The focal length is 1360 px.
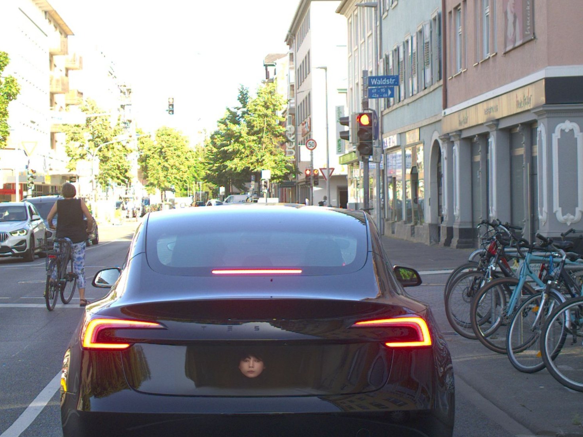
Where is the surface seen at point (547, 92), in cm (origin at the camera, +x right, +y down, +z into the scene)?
(524, -256, 2793)

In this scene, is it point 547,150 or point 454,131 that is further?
point 454,131

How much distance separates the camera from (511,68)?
3229cm

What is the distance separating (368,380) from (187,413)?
0.79 m

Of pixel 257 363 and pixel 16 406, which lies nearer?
pixel 257 363

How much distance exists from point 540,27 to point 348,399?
79.2 ft

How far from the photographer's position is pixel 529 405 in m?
9.78

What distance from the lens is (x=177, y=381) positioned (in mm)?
5785

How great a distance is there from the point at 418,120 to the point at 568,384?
38.5 meters

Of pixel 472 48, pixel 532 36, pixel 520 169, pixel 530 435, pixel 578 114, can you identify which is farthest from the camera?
pixel 472 48

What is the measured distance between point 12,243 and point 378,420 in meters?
29.2

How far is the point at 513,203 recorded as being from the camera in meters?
32.5

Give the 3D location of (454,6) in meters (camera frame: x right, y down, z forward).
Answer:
(4.81, -6.21, 40.16)

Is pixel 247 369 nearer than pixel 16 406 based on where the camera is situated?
Yes

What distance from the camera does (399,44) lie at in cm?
5330

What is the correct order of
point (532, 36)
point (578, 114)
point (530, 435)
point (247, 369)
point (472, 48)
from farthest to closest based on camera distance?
point (472, 48) > point (532, 36) > point (578, 114) > point (530, 435) > point (247, 369)

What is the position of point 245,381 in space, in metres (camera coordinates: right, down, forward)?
(-0.20, 0.69, 5.75)

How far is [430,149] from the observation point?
1816 inches

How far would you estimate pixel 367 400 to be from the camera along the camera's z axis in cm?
578

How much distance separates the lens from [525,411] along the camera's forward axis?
31.4 ft

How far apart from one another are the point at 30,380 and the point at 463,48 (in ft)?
96.2

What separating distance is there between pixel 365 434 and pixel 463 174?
33.8 metres

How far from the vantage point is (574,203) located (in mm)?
27276
